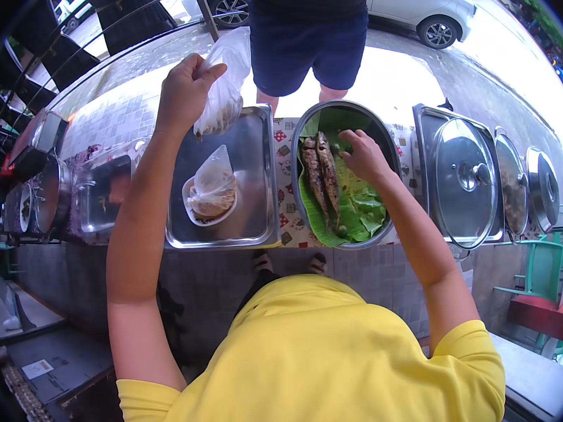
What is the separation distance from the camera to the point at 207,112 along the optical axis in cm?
26.0

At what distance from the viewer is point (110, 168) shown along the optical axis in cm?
53.3

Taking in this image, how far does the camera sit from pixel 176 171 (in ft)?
1.48

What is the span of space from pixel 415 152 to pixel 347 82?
1.445 ft

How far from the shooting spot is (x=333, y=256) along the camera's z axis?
131.1cm

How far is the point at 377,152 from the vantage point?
358 mm

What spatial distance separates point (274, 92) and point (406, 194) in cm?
54.4

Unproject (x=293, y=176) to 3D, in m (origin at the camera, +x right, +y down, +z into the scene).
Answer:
(0.025, -0.073, 0.447)

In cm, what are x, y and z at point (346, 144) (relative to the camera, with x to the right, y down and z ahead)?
(13.6, -14.0, 42.7)

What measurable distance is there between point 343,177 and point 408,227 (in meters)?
0.23

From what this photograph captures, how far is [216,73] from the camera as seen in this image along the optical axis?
23.0 centimetres

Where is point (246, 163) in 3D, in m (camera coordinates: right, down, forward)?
(-0.096, -0.129, 0.581)

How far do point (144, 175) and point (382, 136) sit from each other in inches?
19.76

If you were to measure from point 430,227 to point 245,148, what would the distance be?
481 mm

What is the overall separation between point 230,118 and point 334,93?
65.4 centimetres

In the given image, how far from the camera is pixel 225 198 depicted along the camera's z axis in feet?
1.31

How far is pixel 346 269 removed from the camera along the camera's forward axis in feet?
4.25

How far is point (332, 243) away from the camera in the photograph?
41.6 centimetres
